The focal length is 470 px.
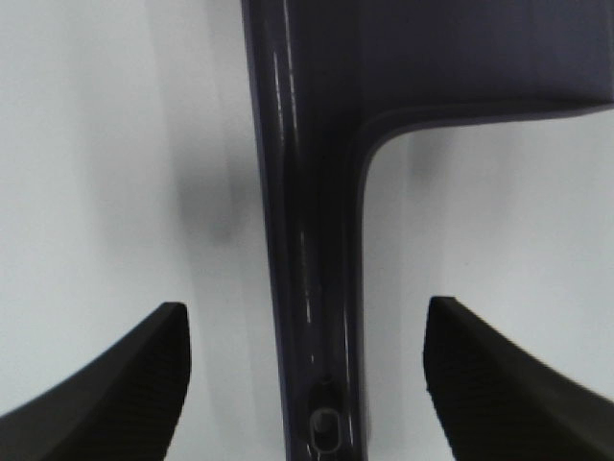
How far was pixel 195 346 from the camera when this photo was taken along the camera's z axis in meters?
0.182

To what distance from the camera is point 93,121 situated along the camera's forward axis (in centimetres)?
15.4

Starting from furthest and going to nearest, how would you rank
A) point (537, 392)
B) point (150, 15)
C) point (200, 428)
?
1. point (200, 428)
2. point (150, 15)
3. point (537, 392)

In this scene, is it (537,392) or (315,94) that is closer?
(537,392)

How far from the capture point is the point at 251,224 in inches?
6.57

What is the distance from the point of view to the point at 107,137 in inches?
6.12

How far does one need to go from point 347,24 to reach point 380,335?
0.371 ft

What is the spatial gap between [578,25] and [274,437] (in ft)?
0.615

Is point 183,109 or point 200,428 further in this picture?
point 200,428

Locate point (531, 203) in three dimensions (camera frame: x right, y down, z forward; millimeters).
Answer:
(80, -2, 168)

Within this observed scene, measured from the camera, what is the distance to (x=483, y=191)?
0.166 meters

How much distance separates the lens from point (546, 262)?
17.6cm

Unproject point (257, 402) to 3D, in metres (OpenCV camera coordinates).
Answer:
(-0.019, 0.078, 0.192)

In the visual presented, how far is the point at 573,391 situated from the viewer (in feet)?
0.257

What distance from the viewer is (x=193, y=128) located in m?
0.155

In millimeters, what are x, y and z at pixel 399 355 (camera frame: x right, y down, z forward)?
(37, 57, 186)

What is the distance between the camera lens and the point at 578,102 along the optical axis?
0.157 m

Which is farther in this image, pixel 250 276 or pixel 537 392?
pixel 250 276

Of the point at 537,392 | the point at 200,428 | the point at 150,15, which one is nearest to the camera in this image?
the point at 537,392

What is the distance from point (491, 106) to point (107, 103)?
124 mm

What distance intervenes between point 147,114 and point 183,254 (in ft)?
0.164

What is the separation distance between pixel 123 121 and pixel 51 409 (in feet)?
0.336

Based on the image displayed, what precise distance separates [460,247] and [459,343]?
0.079m
